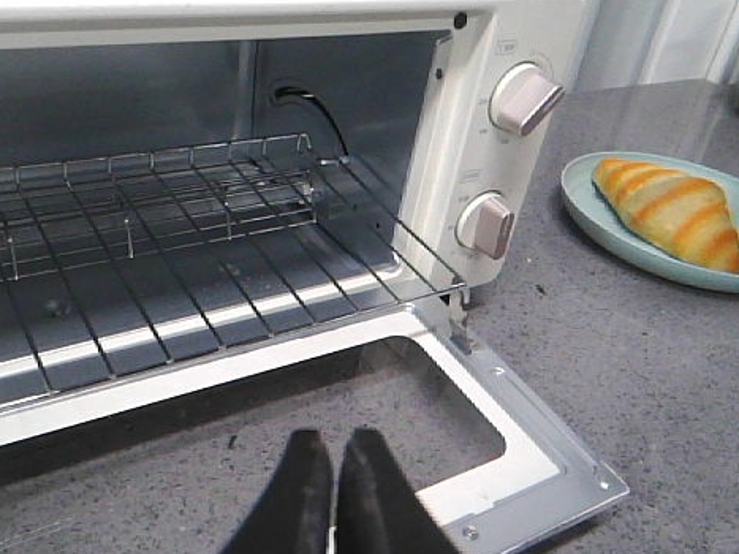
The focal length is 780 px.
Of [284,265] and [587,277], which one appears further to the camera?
[587,277]

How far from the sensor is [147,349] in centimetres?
36.7

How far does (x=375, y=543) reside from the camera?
81mm

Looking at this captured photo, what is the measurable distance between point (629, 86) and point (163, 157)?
625mm

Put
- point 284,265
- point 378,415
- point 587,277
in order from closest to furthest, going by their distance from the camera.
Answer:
1. point 378,415
2. point 284,265
3. point 587,277

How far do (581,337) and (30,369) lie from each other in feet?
1.06

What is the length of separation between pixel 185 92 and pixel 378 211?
0.492ft

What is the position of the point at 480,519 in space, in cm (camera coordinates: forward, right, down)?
(32.3, 4.5, 9.9)

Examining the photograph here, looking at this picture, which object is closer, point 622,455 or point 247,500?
point 247,500

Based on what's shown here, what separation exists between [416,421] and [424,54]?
190 millimetres

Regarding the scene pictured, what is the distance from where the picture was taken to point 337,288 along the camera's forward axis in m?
0.41

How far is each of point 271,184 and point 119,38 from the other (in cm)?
25.9

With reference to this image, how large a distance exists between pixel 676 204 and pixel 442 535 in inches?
22.76

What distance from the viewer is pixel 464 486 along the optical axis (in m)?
0.34

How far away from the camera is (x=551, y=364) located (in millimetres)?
470

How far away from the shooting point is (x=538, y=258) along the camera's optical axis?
1.872 ft

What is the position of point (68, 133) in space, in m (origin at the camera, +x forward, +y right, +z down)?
(0.462, -0.180, -0.086)

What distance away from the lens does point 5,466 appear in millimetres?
348

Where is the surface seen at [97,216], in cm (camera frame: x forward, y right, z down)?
(47.4, -16.7, -3.7)

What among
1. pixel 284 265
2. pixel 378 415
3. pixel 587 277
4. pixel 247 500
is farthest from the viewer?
pixel 587 277

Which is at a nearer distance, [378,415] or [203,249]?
[378,415]

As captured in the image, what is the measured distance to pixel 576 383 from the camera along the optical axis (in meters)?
0.46

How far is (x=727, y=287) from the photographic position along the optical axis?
0.55 m
